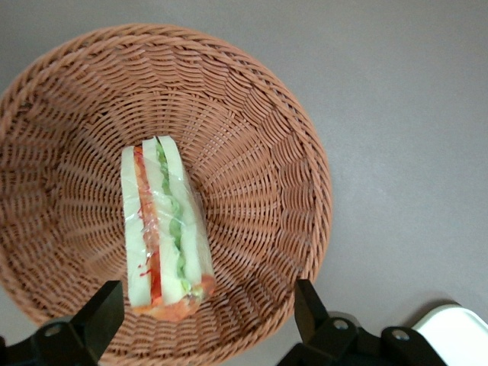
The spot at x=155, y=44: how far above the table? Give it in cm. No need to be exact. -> Its height is 5 cm.
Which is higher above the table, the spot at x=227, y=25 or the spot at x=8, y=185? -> The spot at x=8, y=185 is higher.
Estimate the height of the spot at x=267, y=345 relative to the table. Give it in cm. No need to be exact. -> It's 0 cm up.
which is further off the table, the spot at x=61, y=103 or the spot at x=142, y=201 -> The spot at x=142, y=201 is higher.
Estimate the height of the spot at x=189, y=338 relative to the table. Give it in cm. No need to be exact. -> It's 4 cm up.
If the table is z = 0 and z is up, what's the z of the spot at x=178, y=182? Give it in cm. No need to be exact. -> Its height is 7 cm.
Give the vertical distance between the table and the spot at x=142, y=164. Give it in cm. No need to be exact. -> It's 5 cm up.
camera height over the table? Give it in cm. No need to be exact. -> The camera is at 29 cm.
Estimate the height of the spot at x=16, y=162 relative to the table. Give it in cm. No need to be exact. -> It's 4 cm up.
